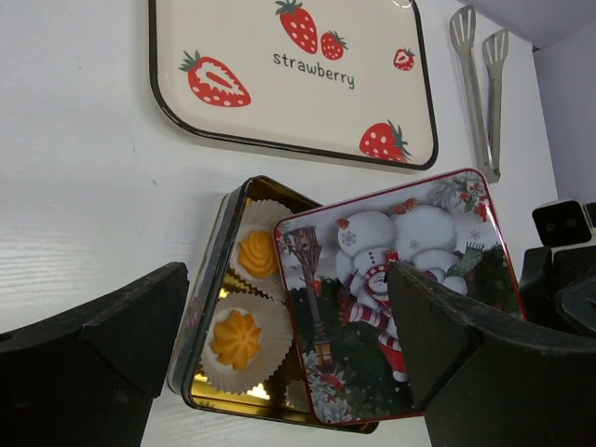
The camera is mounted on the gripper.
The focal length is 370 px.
Input: Judged from the camera's view, is the sentence 'the snowman lid @ (x=382, y=238) is not on the gripper's left' false or true?
Output: true
Input: Where would the cookie tin @ (x=203, y=307) land, bottom or top, once the image is given a quarter-turn counterclockwise?
Output: bottom
Input: If this photo were rotated 360 degrees, which side would the cookie tin @ (x=203, y=307) be on, left or right?
Output: left
